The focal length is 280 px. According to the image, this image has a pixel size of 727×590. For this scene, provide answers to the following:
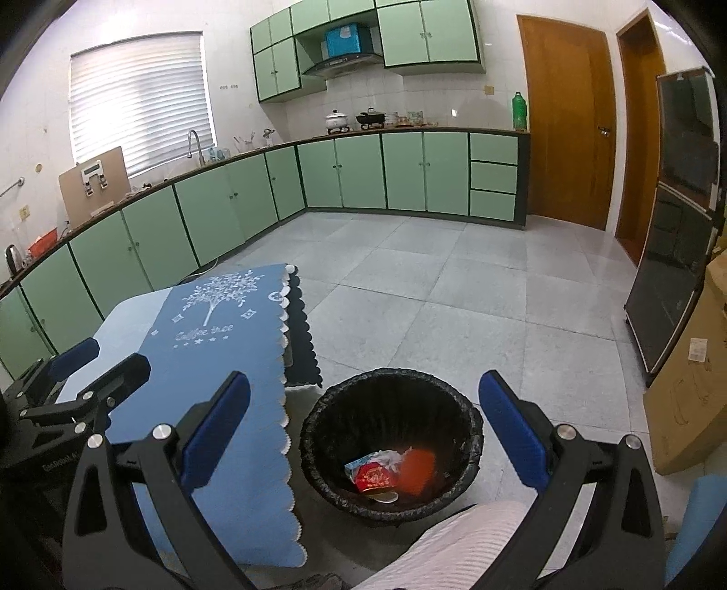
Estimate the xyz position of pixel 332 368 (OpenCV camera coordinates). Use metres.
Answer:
(-0.125, 0.269, 1.023)

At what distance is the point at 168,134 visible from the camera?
5.375ft

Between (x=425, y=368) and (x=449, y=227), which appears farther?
(x=449, y=227)

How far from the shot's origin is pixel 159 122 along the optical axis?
1.514 meters

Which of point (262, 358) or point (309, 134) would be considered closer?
point (262, 358)

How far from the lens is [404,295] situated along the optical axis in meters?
1.355

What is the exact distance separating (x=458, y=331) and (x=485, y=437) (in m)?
0.493

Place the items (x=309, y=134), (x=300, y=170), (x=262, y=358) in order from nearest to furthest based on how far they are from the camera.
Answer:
(x=262, y=358) < (x=300, y=170) < (x=309, y=134)

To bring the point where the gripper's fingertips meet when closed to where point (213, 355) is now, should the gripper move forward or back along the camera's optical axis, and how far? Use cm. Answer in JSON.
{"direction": "forward", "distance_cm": 26.9}

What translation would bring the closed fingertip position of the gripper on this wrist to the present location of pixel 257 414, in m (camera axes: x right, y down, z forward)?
(-0.137, 0.111, 0.179)

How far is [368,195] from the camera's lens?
2379 millimetres

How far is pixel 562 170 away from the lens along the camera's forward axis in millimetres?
1823

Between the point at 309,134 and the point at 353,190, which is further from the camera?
the point at 309,134

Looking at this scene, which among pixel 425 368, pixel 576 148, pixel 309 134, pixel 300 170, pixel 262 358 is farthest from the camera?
pixel 309 134

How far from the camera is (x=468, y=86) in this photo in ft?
5.938

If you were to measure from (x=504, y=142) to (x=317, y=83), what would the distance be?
196.9 centimetres

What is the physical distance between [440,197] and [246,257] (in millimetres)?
1605

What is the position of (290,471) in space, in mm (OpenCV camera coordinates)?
(-84, 193, 255)

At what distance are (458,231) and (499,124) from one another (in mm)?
1136

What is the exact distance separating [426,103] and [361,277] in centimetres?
186.5

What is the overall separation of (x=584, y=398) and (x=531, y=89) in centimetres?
237.9

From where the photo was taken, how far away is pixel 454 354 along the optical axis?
3.273 ft

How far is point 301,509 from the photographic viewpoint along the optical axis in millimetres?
575

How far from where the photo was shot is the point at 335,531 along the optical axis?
0.522 metres

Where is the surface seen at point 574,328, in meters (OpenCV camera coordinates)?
(0.936, 0.140, 0.986)

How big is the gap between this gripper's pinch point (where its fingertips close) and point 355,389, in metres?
0.489

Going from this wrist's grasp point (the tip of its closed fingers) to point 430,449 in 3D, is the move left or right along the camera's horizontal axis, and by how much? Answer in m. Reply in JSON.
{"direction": "right", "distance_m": 0.151}
